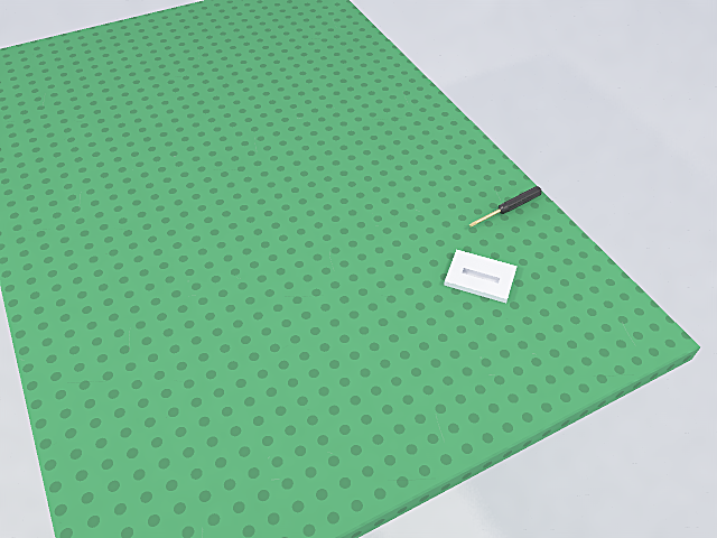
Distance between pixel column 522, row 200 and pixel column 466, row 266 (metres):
0.141 meters
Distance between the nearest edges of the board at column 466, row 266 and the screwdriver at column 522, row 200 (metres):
0.045 meters
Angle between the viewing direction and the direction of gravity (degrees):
40 degrees
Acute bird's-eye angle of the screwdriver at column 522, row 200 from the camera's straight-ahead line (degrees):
56 degrees
